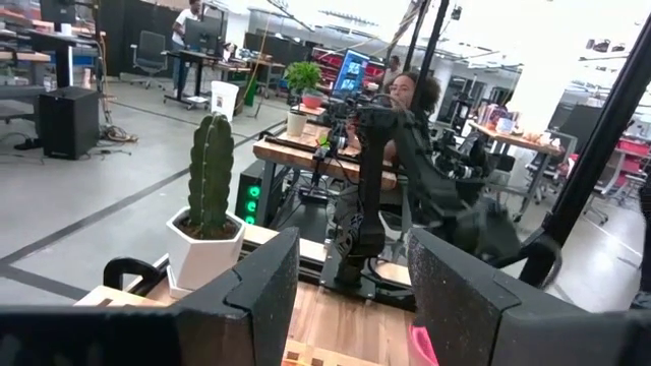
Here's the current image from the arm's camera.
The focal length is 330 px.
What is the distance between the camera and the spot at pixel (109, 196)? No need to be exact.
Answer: 2.6 metres
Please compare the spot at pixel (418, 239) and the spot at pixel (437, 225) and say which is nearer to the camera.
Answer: The spot at pixel (418, 239)
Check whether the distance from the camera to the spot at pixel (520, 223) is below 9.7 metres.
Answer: Yes
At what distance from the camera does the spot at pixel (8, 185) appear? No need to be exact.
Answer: 2.5 metres
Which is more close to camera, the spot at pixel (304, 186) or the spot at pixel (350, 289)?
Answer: The spot at pixel (350, 289)
